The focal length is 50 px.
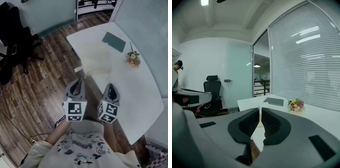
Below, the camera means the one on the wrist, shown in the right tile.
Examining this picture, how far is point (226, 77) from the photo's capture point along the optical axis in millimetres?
1345

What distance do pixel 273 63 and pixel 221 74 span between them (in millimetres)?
1407

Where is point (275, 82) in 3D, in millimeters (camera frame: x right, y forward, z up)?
(335, 805, 31)

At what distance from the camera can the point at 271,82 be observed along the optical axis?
88.3 cm

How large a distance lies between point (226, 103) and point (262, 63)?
9.348 feet

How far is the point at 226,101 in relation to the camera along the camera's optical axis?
4.607ft

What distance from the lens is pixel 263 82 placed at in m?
2.339

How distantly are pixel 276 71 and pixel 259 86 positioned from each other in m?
1.611

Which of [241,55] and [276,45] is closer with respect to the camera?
[276,45]

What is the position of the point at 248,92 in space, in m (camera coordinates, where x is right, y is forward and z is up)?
(-0.270, 1.701, -0.303)

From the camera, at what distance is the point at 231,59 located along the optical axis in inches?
53.62

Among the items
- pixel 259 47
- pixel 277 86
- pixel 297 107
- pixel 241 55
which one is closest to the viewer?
pixel 297 107

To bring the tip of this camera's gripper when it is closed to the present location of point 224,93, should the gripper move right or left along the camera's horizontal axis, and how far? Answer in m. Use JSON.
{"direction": "left", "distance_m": 0.955}

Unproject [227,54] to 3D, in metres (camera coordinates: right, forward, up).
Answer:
(-0.891, 1.291, 0.901)

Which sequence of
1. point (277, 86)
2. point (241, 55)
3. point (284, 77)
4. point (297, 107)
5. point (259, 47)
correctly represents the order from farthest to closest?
point (259, 47) → point (241, 55) → point (277, 86) → point (284, 77) → point (297, 107)

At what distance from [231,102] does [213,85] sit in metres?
0.751

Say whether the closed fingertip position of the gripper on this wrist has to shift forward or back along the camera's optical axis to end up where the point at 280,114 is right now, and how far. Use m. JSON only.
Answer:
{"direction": "back", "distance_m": 0.038}

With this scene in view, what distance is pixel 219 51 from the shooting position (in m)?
1.160

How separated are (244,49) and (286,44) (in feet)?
4.736

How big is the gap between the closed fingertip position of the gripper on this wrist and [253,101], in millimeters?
505

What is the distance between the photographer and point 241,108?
43.0cm

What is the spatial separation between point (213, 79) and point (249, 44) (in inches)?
66.35

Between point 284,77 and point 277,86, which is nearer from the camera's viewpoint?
point 284,77

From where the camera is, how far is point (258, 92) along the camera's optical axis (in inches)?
91.92

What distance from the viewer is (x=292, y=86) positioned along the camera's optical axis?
1.811 ft

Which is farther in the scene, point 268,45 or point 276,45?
point 268,45

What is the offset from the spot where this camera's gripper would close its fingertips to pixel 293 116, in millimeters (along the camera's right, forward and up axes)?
(56, -51, 1)
